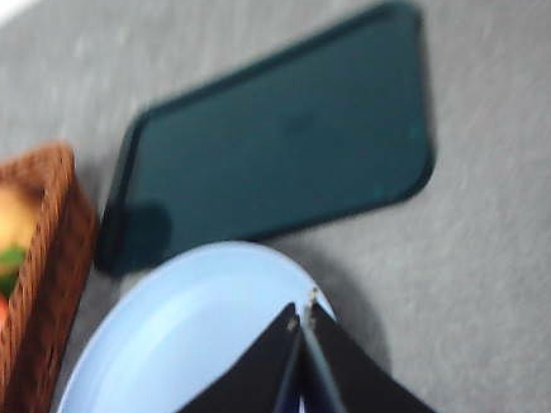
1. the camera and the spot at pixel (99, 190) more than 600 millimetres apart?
no
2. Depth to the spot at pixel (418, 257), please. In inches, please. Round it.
Approximately 11 inches.
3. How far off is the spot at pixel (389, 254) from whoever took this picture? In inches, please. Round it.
I'd estimate 12 inches.
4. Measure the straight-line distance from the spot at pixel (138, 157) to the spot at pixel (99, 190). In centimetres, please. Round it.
Around 5 centimetres.
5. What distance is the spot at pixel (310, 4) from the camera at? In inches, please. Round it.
The spot at pixel (310, 4) sits about 18 inches away.
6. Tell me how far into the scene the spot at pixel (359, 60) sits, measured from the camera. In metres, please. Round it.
It's about 0.38 metres away.
